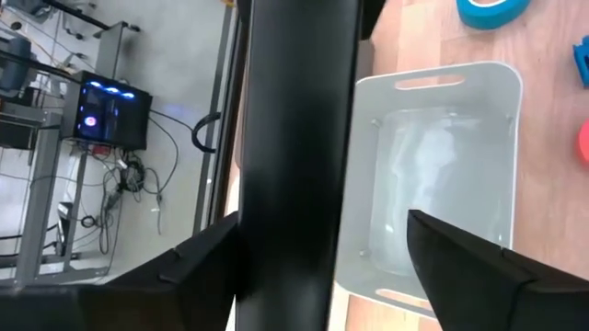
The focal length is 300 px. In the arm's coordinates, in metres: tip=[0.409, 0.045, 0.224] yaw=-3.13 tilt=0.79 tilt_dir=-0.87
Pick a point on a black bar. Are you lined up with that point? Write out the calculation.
Black bar: at (306, 30)
Going straight down, the gripper lands at: (324, 220)
Gap right in the picture ~ 0.019 m (measured in the arm's xy plane; from this camera angle, the point appears left of the landing spot)
Gap up in the picture ~ 0.045 m
Picture right, in the arm's axes = (cos(yaw), sin(yaw)) = (cos(-3.13), sin(-3.13)) = (-1.000, -0.012)
Picture up, in the arm's axes = (-sin(yaw), cos(yaw)) = (0.012, -1.000)
Move = gap right * picture right + gap up * picture up = 0.019 * (-1.000, -0.012) + 0.045 * (0.012, -1.000) = (-0.018, -0.045) m
Goal = tip + move = (0.409, 0.045) + (-0.018, -0.045) = (0.391, 0.000) m
Length of the move = sqrt((-0.018)**2 + (-0.045)**2) = 0.048 m
Lined up (within 0.02 m)? 0.048 >= 0.02, so no
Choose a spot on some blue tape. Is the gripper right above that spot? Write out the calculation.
Blue tape: at (481, 17)
Going straight down, the gripper lands at: (324, 220)
Gap right in the picture ~ 0.069 m
Gap up in the picture ~ 0.198 m
Picture right, in the arm's axes = (cos(yaw), sin(yaw)) = (cos(-3.13), sin(-3.13)) = (-1.000, -0.012)
Picture up, in the arm's axes = (-sin(yaw), cos(yaw)) = (0.012, -1.000)
Move = gap right * picture right + gap up * picture up = 0.069 * (-1.000, -0.012) + 0.198 * (0.012, -1.000) = (-0.067, -0.199) m
Goal = tip + move = (0.409, 0.045) + (-0.067, -0.199) = (0.342, -0.154) m
Length of the move = sqrt((-0.067)**2 + (-0.199)**2) = 0.210 m
Lined up (within 0.02 m)? 0.210 >= 0.02, so no
